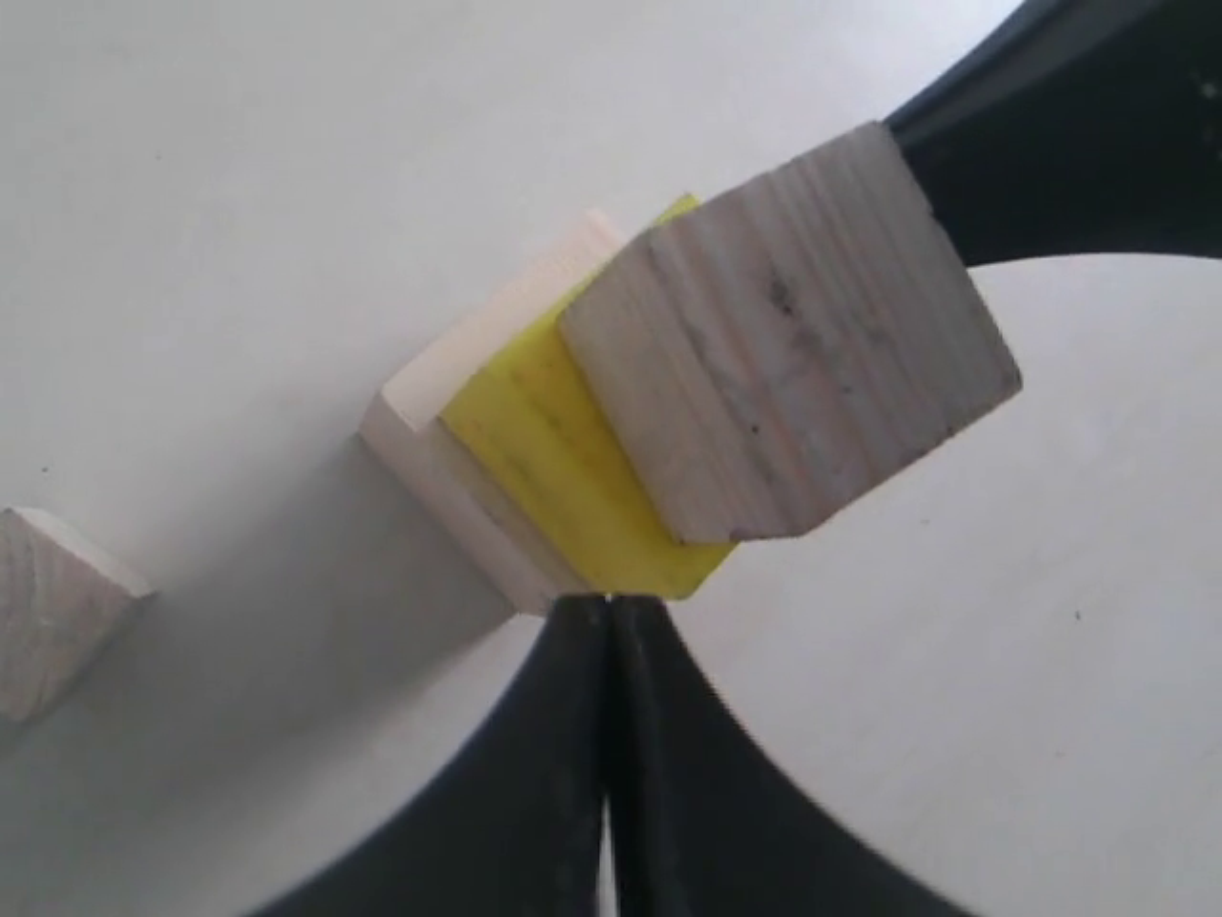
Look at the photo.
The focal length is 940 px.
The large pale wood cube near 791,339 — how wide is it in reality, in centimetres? My estimate is 6.4 cm.
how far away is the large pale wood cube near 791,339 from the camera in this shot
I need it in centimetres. Around 13.9 cm.
